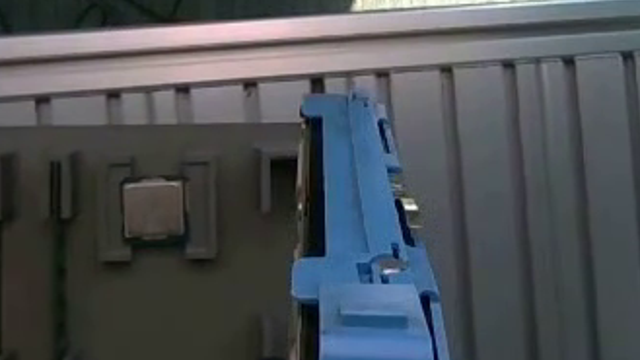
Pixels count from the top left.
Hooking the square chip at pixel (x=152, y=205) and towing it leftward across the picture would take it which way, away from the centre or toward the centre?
away from the centre

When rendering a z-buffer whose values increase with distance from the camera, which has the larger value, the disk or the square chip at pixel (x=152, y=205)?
the square chip

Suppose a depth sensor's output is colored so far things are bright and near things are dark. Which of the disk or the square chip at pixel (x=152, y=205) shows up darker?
the disk

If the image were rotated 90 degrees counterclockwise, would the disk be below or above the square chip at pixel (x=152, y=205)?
above

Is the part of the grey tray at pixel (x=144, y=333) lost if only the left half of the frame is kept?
no

